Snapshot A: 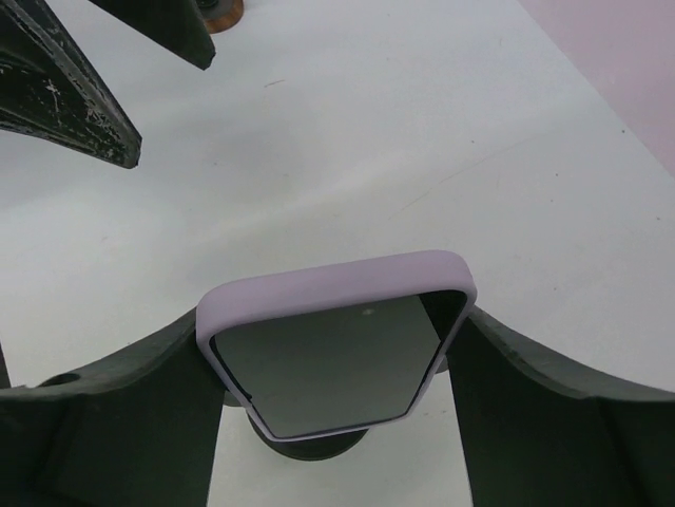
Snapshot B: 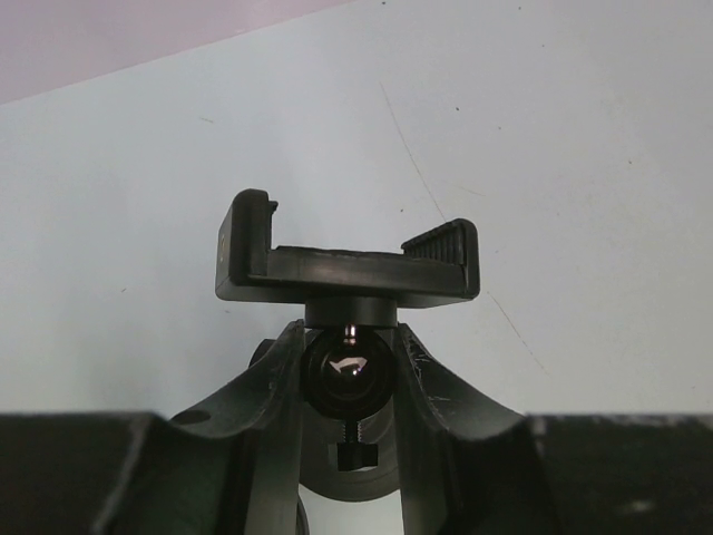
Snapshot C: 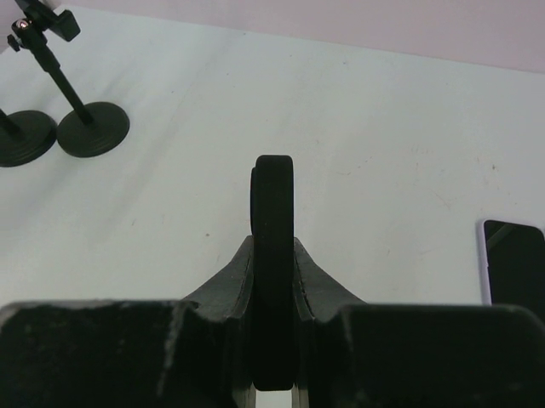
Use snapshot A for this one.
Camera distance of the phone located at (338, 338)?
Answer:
4.3 inches
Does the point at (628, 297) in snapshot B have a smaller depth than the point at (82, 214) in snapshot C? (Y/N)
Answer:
Y
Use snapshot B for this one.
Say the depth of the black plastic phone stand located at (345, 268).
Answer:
4.4 inches
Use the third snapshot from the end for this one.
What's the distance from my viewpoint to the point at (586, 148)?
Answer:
19.4 inches
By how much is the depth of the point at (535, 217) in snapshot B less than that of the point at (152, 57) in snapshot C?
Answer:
12.5 inches
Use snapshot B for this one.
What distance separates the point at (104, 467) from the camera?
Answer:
1.3 inches
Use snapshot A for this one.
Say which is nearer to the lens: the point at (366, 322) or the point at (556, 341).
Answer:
The point at (366, 322)
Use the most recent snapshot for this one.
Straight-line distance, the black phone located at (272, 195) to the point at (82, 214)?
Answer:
17.3 inches
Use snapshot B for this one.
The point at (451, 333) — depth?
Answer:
11.7 inches
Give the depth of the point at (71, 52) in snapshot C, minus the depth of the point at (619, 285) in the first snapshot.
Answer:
9.3 inches
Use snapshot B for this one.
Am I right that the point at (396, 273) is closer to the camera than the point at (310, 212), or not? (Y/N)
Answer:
Y
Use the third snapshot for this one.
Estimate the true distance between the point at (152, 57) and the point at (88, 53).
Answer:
5.3 inches
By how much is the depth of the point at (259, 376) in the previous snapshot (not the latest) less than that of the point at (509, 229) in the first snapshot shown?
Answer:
13.1 inches
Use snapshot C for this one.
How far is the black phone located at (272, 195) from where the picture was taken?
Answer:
4.2 inches
